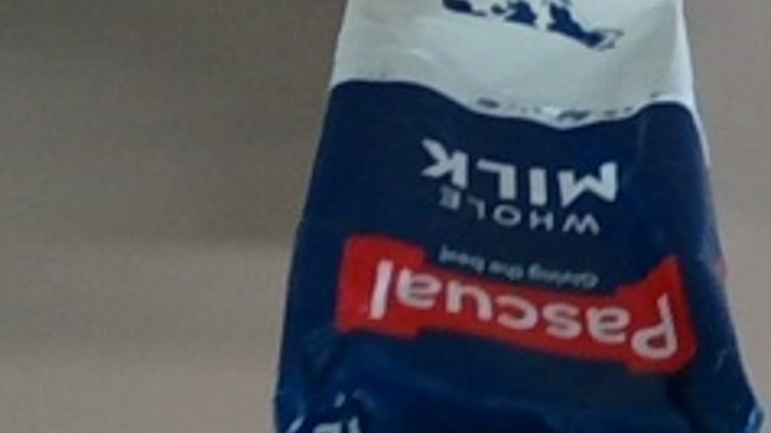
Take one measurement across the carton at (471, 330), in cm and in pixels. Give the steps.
Actual size ≈ 6.4 cm
Endpoints: (286, 323), (738, 341)
Size in the image = √((738 − 286)² + (341 − 323)²) = 452 px
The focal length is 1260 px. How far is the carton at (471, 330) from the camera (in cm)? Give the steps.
Distance = focal length × actual size / size in the image = 1260 × 6.4 / 452 = 17.8 cm
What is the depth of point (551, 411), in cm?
17.1
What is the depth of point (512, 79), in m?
0.241
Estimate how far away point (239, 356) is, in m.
0.398
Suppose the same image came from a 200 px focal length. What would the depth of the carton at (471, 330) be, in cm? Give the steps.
Distance = focal length × actual size / size in the image = 200 × 6.4 / 452 = 2.8 cm
